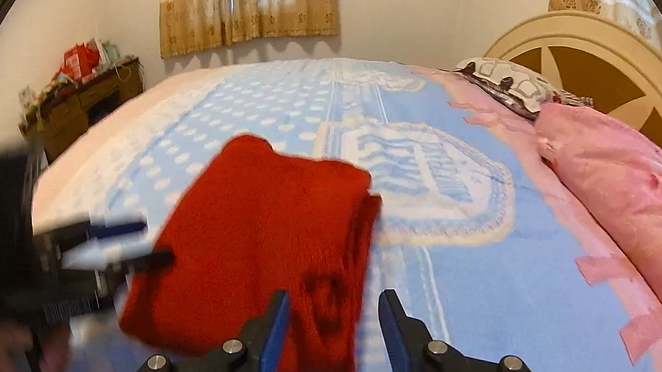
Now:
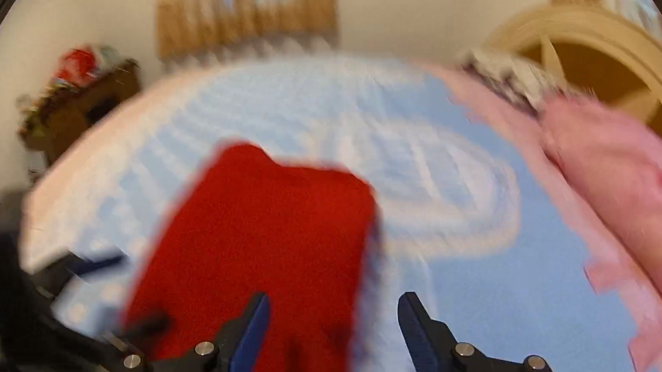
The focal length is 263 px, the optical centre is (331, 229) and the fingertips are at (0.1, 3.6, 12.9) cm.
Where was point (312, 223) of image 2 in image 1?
[315, 213]
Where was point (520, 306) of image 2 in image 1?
[515, 293]
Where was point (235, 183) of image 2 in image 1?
[240, 174]
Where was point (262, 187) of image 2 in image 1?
[267, 178]
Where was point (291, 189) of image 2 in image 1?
[295, 182]
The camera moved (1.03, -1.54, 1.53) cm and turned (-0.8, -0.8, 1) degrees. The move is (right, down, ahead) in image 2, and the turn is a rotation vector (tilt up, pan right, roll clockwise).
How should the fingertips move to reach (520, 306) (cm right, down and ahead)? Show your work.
Match in image 1: (515, 293)
Lens distortion: too large to triangulate
Depth by eye ≈ 18.7 cm
Right of the camera ≈ 17.4 cm
Down from the camera ≈ 7.1 cm
From the fingertips = (right, down, depth) − fingertips = (17.4, 7.1, 18.7) − (0.1, 3.6, 12.9) = (17.3, 3.5, 5.8) cm
Between the fingers? no
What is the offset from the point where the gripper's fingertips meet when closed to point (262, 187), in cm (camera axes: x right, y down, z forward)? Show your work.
Match in image 1: (267, 178)
Lens distortion: small
Corrected for the turn = (267, 178) rotated by (0.8, 0.8, -1) degrees = (270, 175)
Shift in y = 175 − 187 = -12 px
Pixels from centre = 175 − 229 = -54 px
Depth = (focal length × move down − pixels from centre × move ahead) ÷ shift = (263 × (-1.54) − (-54) × 1.53) ÷ (-12) = (-405.02 − (-82.62)) ÷ (-12) = -322.4 ÷ (-12) = 26.9 cm
Right of the camera ≈ -7.3 cm
Down from the camera ≈ -4.4 cm
From the fingertips = (right, down, depth) − fingertips = (-7.3, -4.4, 26.9) − (0.1, 3.6, 12.9) = (-7.4, -8.0, 14.0) cm
Between the fingers? no
